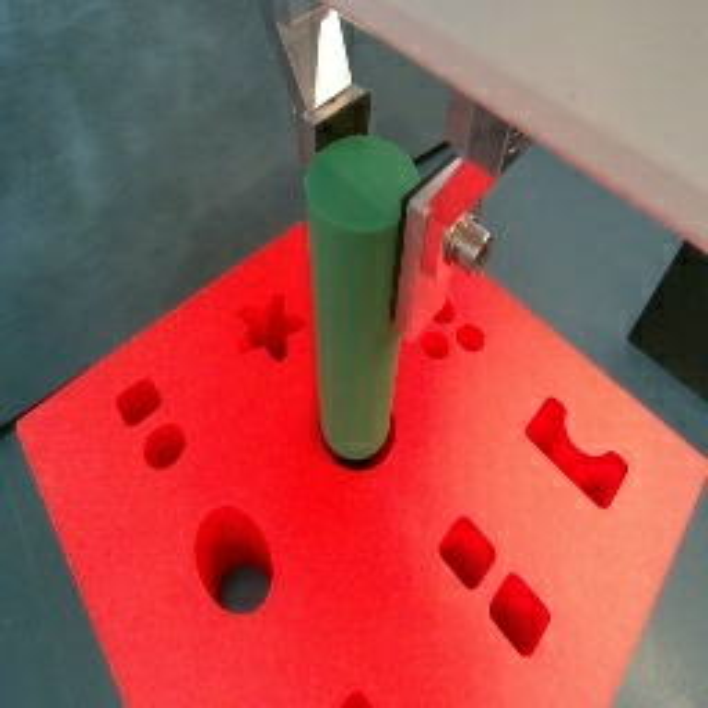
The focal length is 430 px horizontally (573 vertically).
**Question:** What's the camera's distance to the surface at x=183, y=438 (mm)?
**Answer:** About 201 mm from the camera.

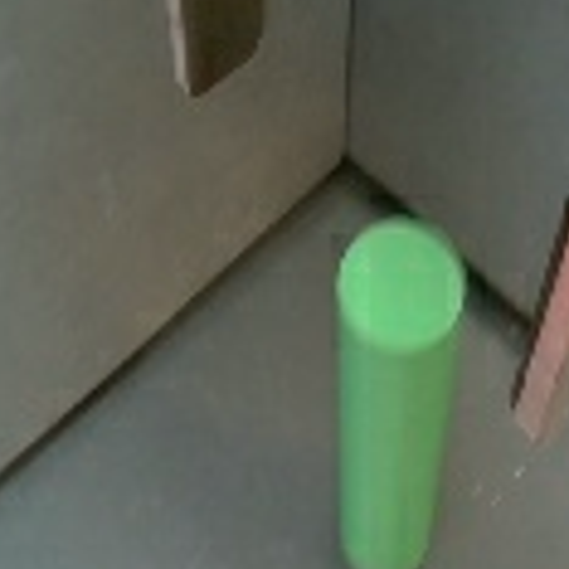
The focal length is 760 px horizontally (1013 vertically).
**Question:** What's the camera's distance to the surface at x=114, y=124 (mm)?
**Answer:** About 305 mm from the camera.

